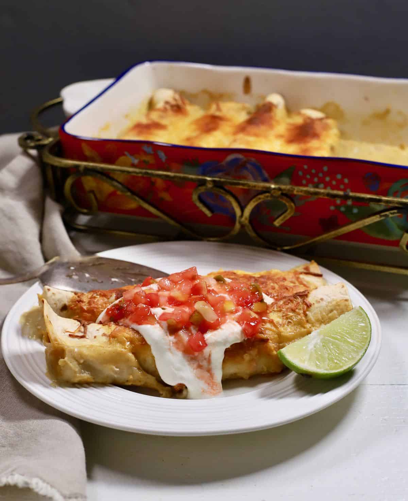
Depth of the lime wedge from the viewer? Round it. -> 49 cm
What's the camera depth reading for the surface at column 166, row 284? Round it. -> 52 cm
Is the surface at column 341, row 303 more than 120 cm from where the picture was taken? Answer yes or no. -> no
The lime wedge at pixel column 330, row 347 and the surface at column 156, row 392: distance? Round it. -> 10 cm
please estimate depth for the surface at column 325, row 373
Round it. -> 47 cm
